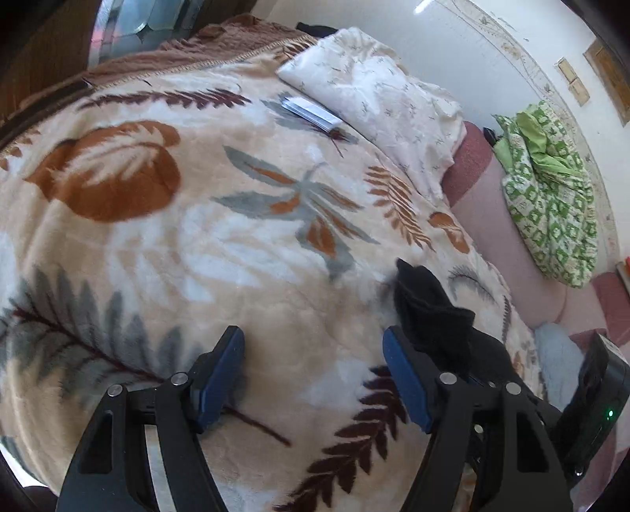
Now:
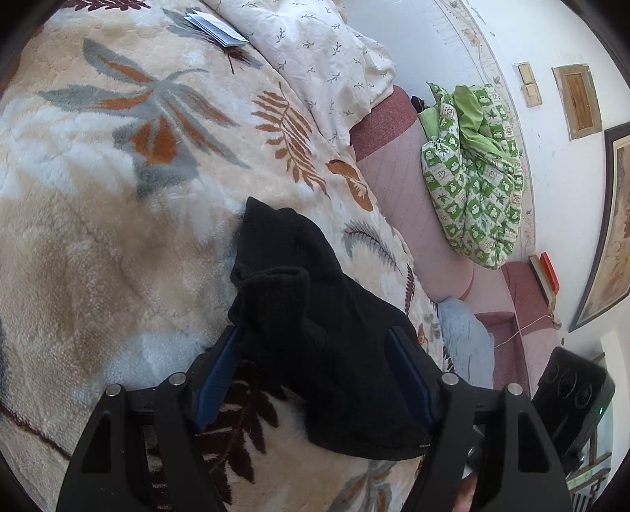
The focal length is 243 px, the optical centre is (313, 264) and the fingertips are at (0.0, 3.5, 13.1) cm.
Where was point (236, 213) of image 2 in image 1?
[381, 281]
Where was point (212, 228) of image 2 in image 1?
[369, 293]
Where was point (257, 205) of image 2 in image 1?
[405, 266]
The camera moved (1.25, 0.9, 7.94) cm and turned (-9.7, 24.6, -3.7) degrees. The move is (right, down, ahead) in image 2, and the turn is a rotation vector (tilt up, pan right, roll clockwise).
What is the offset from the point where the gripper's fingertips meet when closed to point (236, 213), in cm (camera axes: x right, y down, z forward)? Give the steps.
Match in image 1: (381, 281)
Lens distortion: too large to triangulate
Depth ~ 13.7 cm
Right of the camera ~ -4.6 cm
Down from the camera ~ -3.1 cm
Offset = (right, down, depth) - fingertips = (-4.6, -3.1, 13.7) - (0.0, 3.5, 13.1) = (-4.6, -6.6, 0.6) cm
If I closed now, would that point be between the fingertips? no
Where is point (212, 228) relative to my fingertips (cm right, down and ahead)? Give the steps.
Match in image 1: (369, 293)
Lens distortion: too large to triangulate
Depth ~ 11.9 cm
Right of the camera ~ -5.3 cm
Down from the camera ~ -1.9 cm
Offset = (right, down, depth) - fingertips = (-5.3, -1.9, 11.9) - (0.0, 3.5, 13.1) = (-5.3, -5.4, -1.2) cm
If I closed now, would that point be between the fingertips? no
